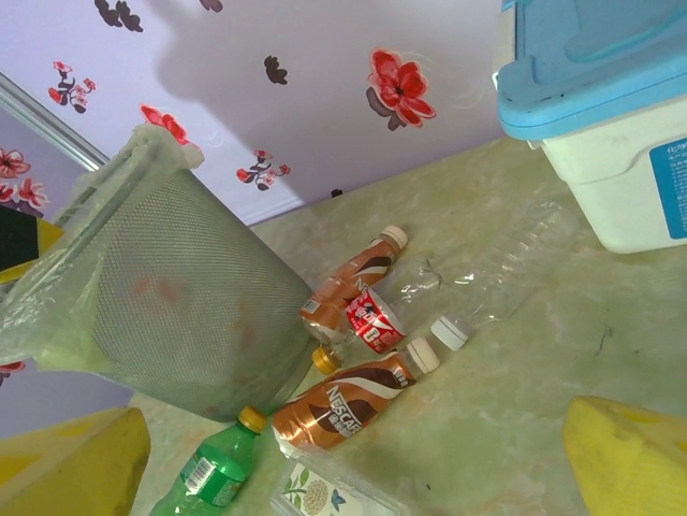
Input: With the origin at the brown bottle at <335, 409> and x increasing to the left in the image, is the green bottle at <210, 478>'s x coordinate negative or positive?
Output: Positive.
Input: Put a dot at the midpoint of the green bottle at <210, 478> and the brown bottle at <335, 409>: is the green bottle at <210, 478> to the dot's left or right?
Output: Left.
